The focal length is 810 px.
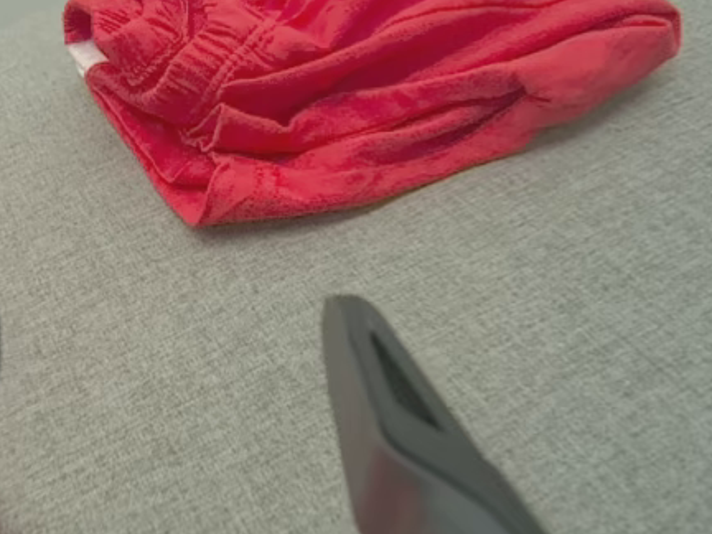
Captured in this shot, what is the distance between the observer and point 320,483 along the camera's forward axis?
17.7cm

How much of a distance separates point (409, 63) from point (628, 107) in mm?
64

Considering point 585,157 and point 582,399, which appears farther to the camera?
point 585,157

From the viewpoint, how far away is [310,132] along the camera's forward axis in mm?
238

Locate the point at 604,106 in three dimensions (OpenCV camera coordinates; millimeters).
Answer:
(70, -47, 264)

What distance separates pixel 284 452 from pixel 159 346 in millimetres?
44

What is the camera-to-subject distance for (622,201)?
0.768ft

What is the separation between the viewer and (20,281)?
0.225 m

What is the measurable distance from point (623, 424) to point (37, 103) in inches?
9.19

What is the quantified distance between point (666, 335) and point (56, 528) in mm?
141

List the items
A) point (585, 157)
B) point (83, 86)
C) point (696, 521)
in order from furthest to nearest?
point (83, 86)
point (585, 157)
point (696, 521)

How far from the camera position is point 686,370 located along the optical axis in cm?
19.6

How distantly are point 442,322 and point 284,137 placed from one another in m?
0.069

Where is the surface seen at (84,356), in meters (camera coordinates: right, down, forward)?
(-0.069, 0.024, 0.202)

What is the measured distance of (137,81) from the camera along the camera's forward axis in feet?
0.789

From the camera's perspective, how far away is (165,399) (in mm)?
192

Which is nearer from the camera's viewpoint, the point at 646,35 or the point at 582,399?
the point at 582,399

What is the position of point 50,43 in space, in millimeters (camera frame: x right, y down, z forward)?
(-137, -103, 350)

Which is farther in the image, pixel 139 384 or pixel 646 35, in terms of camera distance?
pixel 646 35

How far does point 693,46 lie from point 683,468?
0.512 ft

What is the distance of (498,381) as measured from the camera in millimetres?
194

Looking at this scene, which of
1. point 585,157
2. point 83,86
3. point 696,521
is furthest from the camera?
point 83,86

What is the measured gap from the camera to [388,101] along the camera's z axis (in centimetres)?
24.2
